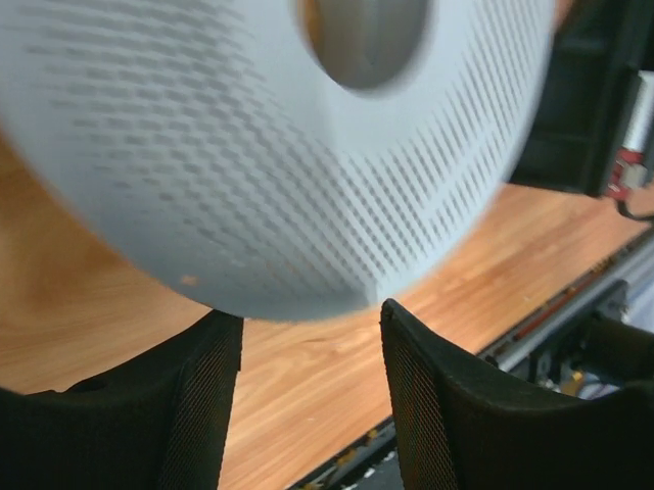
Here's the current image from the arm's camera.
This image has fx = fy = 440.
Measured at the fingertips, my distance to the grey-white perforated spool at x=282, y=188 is 0.05m.
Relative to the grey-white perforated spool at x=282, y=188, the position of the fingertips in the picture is lower.
